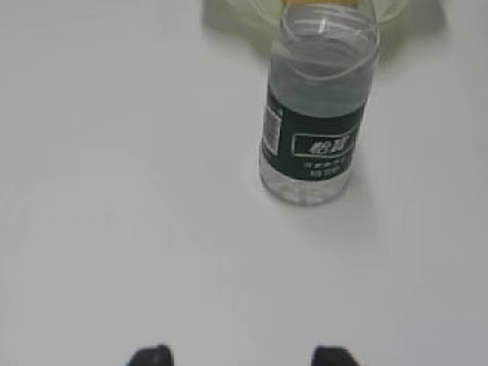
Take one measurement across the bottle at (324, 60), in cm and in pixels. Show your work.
Real size ≈ 5.4 cm
Opposite edges: (272, 48), (372, 71)
Size in the image = sqrt((372 - 272)^2 + (71 - 48)^2) = 103 px
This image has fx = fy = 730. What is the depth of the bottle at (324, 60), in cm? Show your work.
Distance = focal length * real size / size in the image = 730 * 5.4 / 103 = 38.3 cm
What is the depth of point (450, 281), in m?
0.417
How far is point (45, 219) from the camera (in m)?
0.441
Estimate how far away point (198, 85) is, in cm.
52.9
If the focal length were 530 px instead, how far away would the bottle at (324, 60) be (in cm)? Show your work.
Distance = focal length * real size / size in the image = 530 * 5.4 / 103 = 27.8 cm
